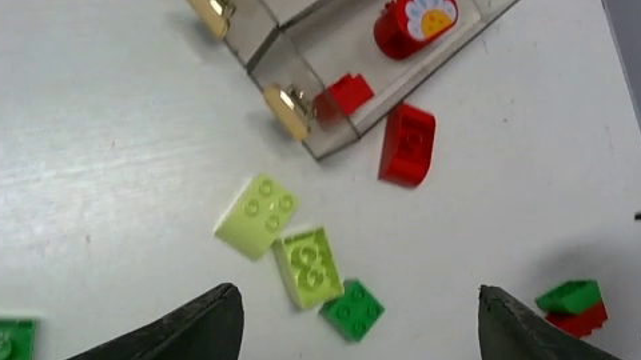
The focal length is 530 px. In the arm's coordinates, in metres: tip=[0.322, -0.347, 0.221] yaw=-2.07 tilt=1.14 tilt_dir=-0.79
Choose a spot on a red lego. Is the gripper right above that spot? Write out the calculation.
Red lego: pixel (409, 132)
Spot straight below the gripper: (194, 314)
Error right in the image ≈ 0.141 m
Error up in the image ≈ 0.137 m
Image right, in the arm's axes = (cos(yaw), sin(yaw)) = (cos(-2.07), sin(-2.07)) = (-0.479, -0.878)
Image up, in the arm's axes = (-sin(yaw), cos(yaw)) = (0.878, -0.479)
Move = error right × image right + error up × image up = 0.141 × (-0.479, -0.878) + 0.137 × (0.878, -0.479) = (0.053, -0.189) m
Goal = tip + move = (0.322, -0.347) + (0.053, -0.189) = (0.375, -0.536) m
Length of the move = √(0.053² + (-0.189)²) = 0.196 m
Lined up (within 0.02 m)? 0.196 ≥ 0.02, so no
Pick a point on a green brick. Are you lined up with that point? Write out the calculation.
Green brick: pixel (261, 212)
Spot straight below the gripper: (194, 314)
Error right in the image ≈ 0.031 m
Error up in the image ≈ 0.064 m
Image right, in the arm's axes = (cos(yaw), sin(yaw)) = (cos(-2.07), sin(-2.07)) = (-0.479, -0.878)
Image up, in the arm's axes = (-sin(yaw), cos(yaw)) = (0.878, -0.479)
Move = error right × image right + error up × image up = 0.031 × (-0.479, -0.878) + 0.064 × (0.878, -0.479) = (0.041, -0.058) m
Goal = tip + move = (0.322, -0.347) + (0.041, -0.058) = (0.363, -0.405) m
Length of the move = √(0.041² + (-0.058)²) = 0.071 m
Lined up (within 0.02 m)? 0.071 ≥ 0.02, so no
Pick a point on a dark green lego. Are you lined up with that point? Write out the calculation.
Dark green lego: pixel (572, 296)
Spot straight below the gripper: (194, 314)
Error right in the image ≈ 0.299 m
Error up in the image ≈ 0.020 m
Image right, in the arm's axes = (cos(yaw), sin(yaw)) = (cos(-2.07), sin(-2.07)) = (-0.479, -0.878)
Image up, in the arm's axes = (-sin(yaw), cos(yaw)) = (0.878, -0.479)
Move = error right × image right + error up × image up = 0.299 × (-0.479, -0.878) + 0.020 × (0.878, -0.479) = (-0.126, -0.272) m
Goal = tip + move = (0.322, -0.347) + (-0.126, -0.272) = (0.196, -0.619) m
Length of the move = √((-0.126)² + (-0.272)²) = 0.300 m
Lined up (within 0.02 m)? 0.300 ≥ 0.02, so no
